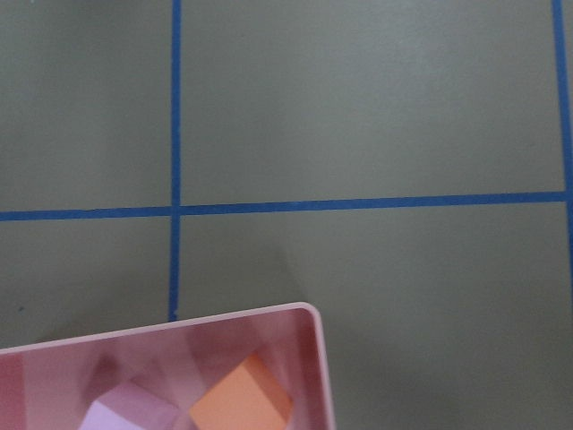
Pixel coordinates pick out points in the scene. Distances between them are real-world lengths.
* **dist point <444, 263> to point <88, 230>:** 0.365 meters
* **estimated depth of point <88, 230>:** 0.432 meters
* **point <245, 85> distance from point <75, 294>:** 0.280 meters
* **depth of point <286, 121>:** 0.430 meters
